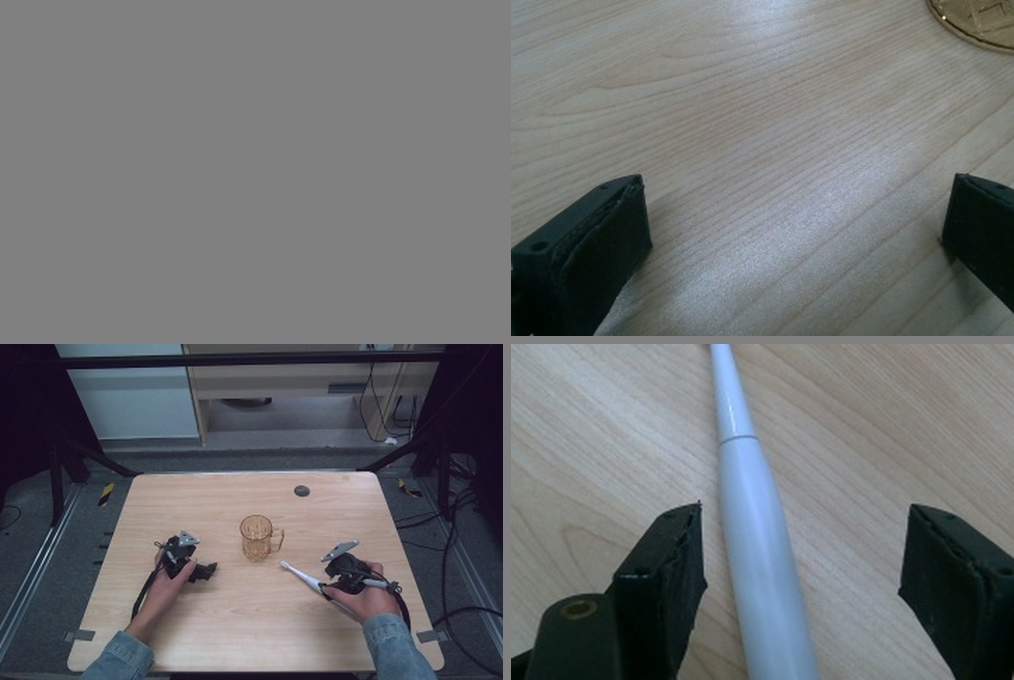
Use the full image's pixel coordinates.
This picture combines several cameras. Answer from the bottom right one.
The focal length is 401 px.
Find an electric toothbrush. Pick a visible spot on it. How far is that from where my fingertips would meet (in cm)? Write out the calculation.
Where the fingertips would meet: pixel (802, 530), depth ≈ 11.2 cm
Electric toothbrush: pixel (759, 563), depth ≈ 14.8 cm
Ahead = object depth - fingertip depth = 14.8 - 11.2 = 3.6 cm
Right of the fingertips ≈ -1.3 cm
Down from the fingertips ≈ 1.4 cm
Distance = sqrt(ahead^2 + right^2 + down^2) = sqrt(3.6^2 + (-1.3)^2 + 1.4^2) = 4.1 cm
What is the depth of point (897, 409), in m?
0.189
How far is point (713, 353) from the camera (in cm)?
17.0
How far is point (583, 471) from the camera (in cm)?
16.2
